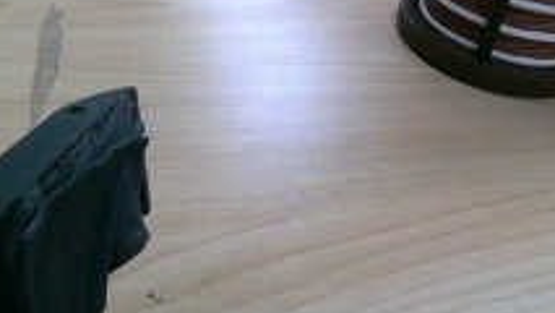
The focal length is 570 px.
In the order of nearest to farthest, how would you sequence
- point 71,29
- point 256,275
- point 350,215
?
point 256,275 < point 350,215 < point 71,29

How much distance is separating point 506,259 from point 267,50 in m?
0.14

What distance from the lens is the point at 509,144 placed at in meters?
0.23

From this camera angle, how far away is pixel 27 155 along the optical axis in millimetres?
73

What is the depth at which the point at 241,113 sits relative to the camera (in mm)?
223

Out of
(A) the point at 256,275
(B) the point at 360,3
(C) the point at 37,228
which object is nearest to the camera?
(C) the point at 37,228

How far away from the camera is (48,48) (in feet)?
0.79

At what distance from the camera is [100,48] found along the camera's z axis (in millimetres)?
246

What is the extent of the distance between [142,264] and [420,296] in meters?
0.08

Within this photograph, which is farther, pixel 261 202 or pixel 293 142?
pixel 293 142

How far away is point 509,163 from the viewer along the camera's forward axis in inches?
8.61

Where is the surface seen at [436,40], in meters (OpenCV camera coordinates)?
(0.077, -0.056, 0.262)

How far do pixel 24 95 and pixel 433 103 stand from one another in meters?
0.17

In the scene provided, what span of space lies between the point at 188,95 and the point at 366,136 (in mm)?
73

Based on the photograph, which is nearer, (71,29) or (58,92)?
(58,92)

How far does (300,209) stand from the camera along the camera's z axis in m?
0.19

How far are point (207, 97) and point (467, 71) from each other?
0.397ft

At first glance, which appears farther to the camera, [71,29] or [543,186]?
[71,29]

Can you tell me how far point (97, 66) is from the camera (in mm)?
236

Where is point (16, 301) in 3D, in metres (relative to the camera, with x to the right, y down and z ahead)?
(-0.028, 0.015, 0.065)

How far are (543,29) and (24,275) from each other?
237 mm

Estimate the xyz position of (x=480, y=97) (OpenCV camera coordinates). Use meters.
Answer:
(0.094, -0.027, 0.251)

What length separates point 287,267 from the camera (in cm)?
17.1
